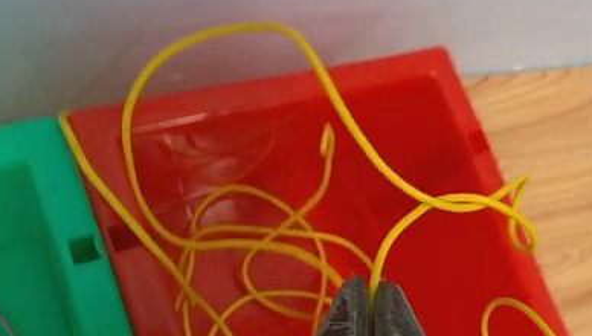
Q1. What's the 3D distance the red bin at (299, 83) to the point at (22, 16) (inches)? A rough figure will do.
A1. 3 inches

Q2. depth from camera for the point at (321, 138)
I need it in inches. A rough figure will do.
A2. 9 inches

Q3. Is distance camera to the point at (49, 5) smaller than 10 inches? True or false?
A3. True

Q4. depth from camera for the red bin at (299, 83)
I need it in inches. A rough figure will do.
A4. 8 inches

